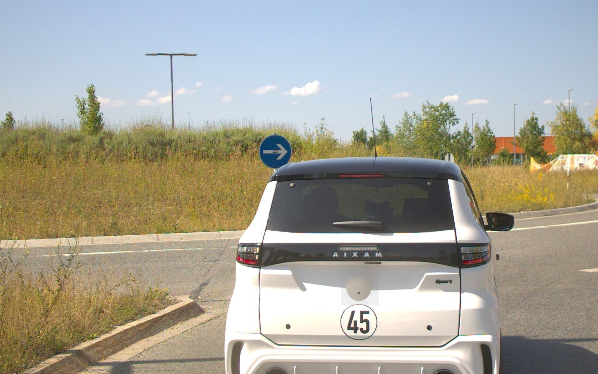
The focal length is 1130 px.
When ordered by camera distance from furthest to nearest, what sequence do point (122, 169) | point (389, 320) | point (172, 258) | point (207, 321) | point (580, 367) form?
point (122, 169), point (172, 258), point (207, 321), point (580, 367), point (389, 320)

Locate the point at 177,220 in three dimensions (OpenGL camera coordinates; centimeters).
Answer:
(-214, -59, -1996)

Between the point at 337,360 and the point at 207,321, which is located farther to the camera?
the point at 207,321

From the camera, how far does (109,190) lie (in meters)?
21.3

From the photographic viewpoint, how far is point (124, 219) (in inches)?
728

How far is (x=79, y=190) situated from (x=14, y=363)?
14.0m

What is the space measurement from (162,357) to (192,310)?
5.20ft

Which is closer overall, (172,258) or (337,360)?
(337,360)

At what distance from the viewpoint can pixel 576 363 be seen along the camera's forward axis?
7994 mm

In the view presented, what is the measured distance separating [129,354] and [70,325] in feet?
1.65

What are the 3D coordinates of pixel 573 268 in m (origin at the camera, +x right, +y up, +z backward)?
(3.19, -0.94, -13.18)

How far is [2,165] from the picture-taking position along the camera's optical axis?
73.4 feet

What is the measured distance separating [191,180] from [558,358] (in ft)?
48.9

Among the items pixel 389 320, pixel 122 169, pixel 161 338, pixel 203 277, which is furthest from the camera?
pixel 122 169

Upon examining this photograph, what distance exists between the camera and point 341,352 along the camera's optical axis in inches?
233

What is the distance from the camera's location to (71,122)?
28350mm

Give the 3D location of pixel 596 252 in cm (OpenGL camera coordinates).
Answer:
(389, -85, -1481)

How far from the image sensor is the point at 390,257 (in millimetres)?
5873

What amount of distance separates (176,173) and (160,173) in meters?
0.48

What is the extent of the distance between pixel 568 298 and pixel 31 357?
17.7 feet

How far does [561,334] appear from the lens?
9052mm

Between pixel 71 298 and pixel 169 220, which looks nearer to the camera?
pixel 71 298

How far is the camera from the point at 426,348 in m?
5.85
